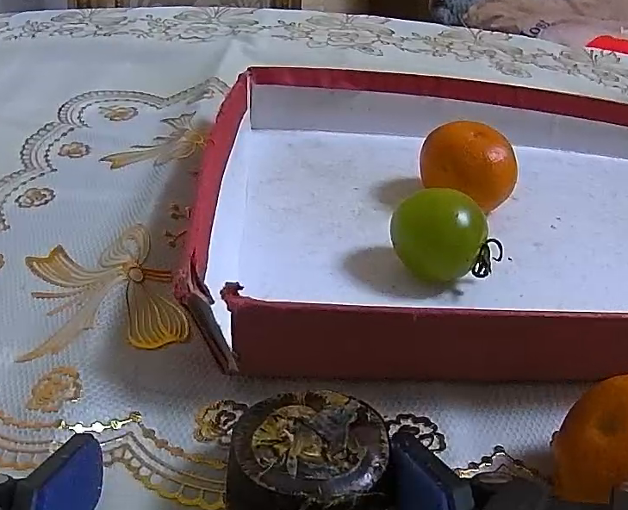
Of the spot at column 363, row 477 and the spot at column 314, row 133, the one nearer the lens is the spot at column 363, row 477.
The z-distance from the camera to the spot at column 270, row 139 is 32.1 cm.
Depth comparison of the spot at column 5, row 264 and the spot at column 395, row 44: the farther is the spot at column 395, row 44.
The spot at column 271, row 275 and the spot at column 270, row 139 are 11.5 cm apart.
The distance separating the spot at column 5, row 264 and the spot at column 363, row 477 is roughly 16.5 cm.
